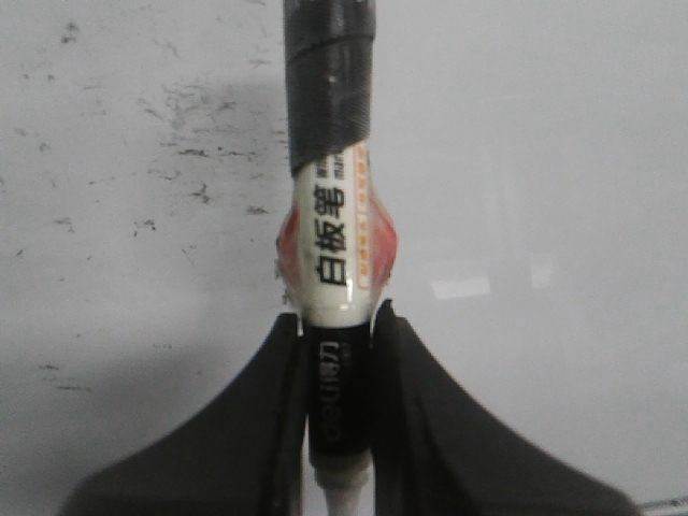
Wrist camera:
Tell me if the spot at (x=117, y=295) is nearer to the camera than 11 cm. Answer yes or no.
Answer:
no
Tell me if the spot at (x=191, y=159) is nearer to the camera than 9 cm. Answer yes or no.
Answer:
no
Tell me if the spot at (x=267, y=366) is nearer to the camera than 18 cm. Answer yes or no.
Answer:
yes
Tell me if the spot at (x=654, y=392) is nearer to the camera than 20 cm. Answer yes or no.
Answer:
no
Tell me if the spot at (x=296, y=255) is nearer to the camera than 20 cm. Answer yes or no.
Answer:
yes
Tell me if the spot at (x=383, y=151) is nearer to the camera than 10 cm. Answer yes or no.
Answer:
no
